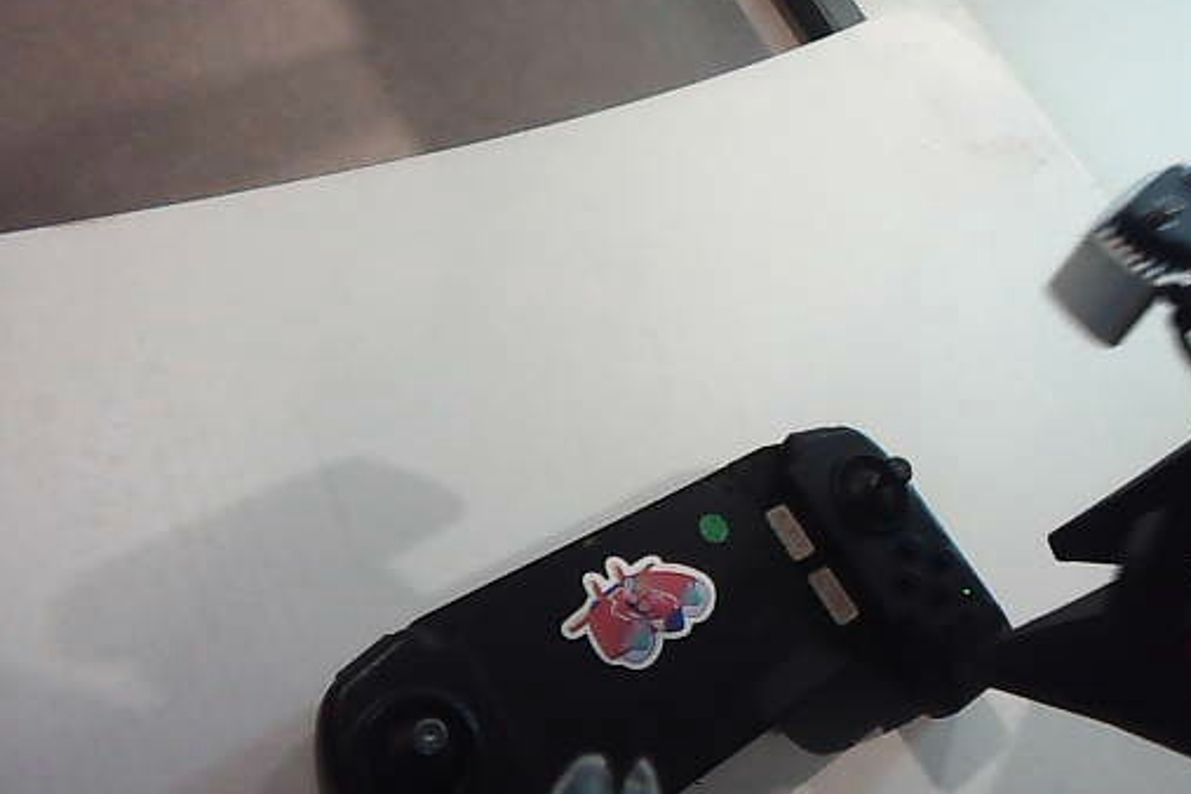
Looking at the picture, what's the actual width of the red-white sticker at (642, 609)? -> 37 millimetres
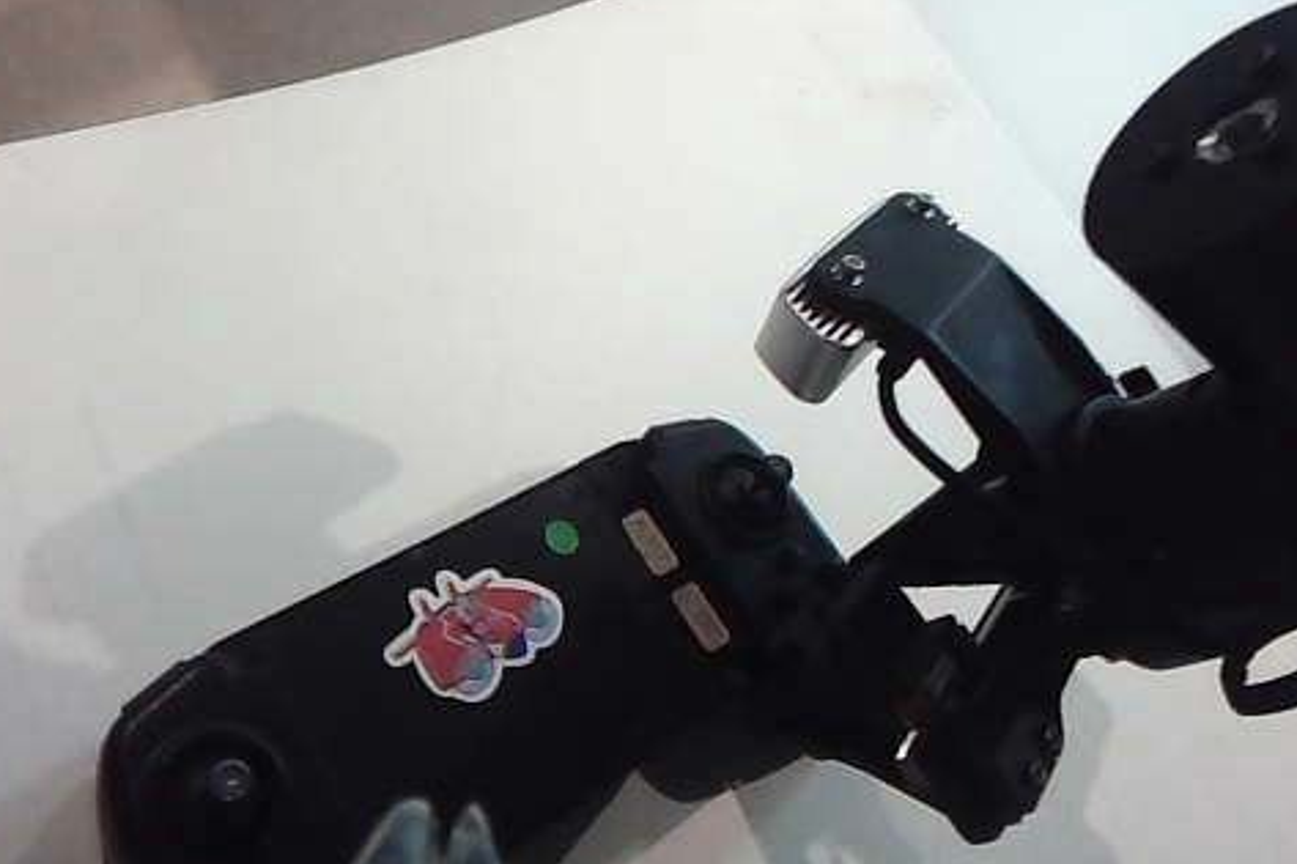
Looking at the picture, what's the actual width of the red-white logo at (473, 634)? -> 37 millimetres
